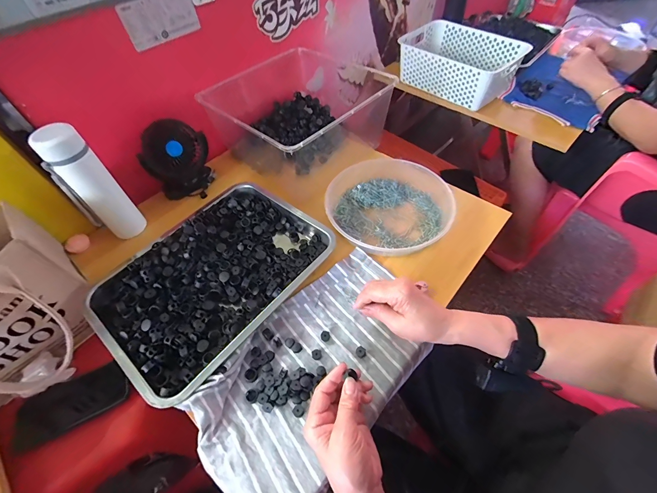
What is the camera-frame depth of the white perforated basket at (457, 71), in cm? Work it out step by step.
Edges: (398, 40), (516, 73)
Actual size parallel to the image plane ≈ 35.6 cm
Size in the image = √((516 - 398)² + (73 - 40)²) = 123 px
Focal length ≈ 310 px
Depth = focal length × actual size / size in the image = 310 × 35.6 / 123 = 89.7 cm
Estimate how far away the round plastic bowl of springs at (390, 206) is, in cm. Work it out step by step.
Edges: (324, 206), (456, 206)
Actual size parallel to the image plane ≈ 24.3 cm
Size in the image = 456 - 324 = 132 px
Depth = focal length × actual size / size in the image = 310 × 24.3 / 132 = 57.1 cm
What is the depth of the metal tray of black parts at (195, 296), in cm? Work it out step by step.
Edges: (299, 210), (128, 381)
Actual size parallel to the image plane ≈ 39.2 cm
Size in the image = √((299 - 128)² + (381 - 210)²) = 242 px
Depth = focal length × actual size / size in the image = 310 × 39.2 / 242 = 50.2 cm
